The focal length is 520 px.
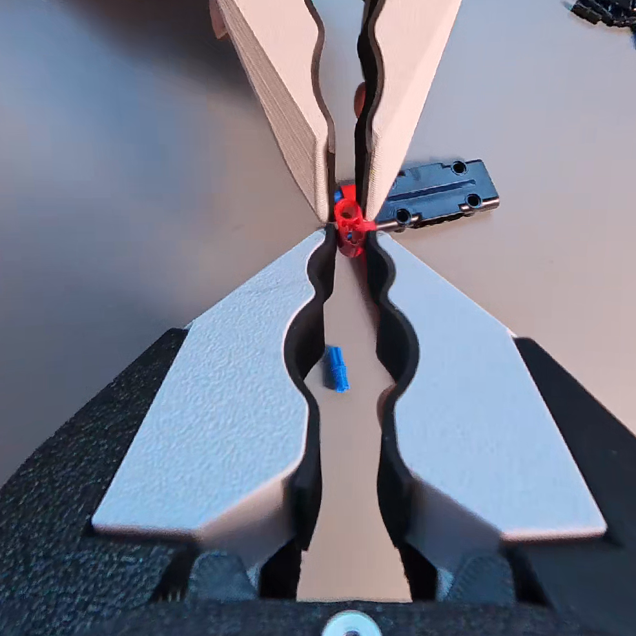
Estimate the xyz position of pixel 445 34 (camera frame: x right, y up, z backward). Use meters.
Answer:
(0.034, 0.076, -0.131)

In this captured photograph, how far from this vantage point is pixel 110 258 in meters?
0.190

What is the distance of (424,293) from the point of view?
0.105m

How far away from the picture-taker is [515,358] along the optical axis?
0.088 m

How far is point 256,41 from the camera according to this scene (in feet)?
0.413

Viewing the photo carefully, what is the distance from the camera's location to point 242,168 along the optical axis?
0.207 meters

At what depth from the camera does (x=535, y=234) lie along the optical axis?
0.215m

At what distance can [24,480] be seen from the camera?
0.074 metres

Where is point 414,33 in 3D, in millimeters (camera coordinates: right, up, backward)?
(25, 74, -128)

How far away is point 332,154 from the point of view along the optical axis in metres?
0.136

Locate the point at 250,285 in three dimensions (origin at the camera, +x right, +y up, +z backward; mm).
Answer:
(-13, 8, -109)

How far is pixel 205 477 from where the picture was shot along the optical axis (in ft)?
0.239
